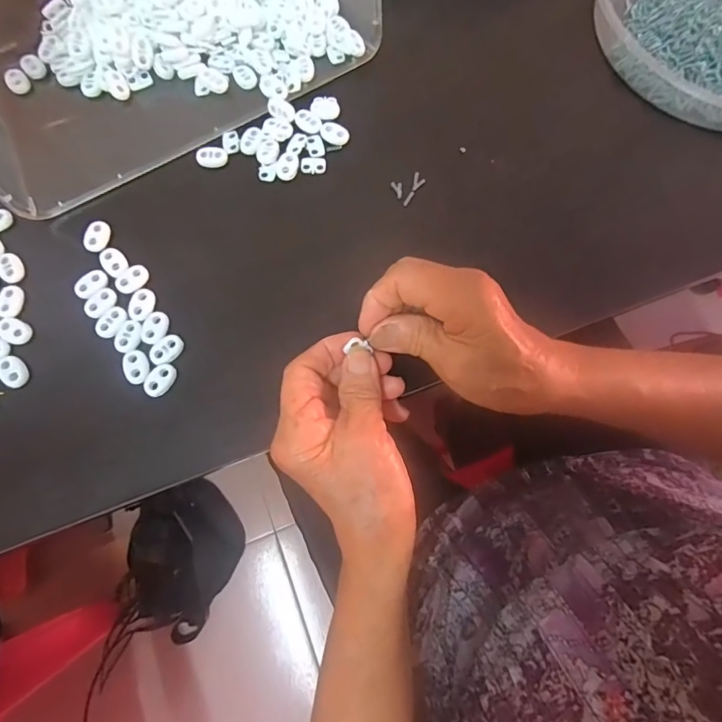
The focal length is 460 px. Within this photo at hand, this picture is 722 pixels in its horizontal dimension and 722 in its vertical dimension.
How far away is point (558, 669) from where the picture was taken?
0.24 metres

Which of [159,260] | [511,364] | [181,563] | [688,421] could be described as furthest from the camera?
[181,563]

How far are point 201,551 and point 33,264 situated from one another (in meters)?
0.79

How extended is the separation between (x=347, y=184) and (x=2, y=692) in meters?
0.84

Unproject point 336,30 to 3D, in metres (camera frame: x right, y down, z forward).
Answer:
(-0.019, -0.263, 0.353)

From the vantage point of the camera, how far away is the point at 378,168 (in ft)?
1.15

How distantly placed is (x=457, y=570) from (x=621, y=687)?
0.446ft

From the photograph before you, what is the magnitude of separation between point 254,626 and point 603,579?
1.00 meters

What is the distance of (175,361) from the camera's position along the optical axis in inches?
11.73

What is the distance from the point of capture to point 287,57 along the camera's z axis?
0.35 metres

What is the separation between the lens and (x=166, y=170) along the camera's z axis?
332 millimetres

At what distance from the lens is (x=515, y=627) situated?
0.27 metres

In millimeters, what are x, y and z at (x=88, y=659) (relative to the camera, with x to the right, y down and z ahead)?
(-488, 533, 833)

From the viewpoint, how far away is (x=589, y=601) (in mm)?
258

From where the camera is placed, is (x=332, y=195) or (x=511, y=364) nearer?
(x=511, y=364)

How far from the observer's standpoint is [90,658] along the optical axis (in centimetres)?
83.9

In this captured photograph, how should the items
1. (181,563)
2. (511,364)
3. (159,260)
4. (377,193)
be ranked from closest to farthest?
(511,364) → (159,260) → (377,193) → (181,563)

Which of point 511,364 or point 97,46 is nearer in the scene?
point 511,364

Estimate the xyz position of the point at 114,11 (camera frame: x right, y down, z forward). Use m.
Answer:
(-0.186, -0.263, 0.332)

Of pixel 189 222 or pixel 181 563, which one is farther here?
pixel 181 563

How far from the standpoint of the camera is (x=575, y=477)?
0.36m

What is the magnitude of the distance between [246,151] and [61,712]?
922 millimetres

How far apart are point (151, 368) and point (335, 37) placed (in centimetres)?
29.2
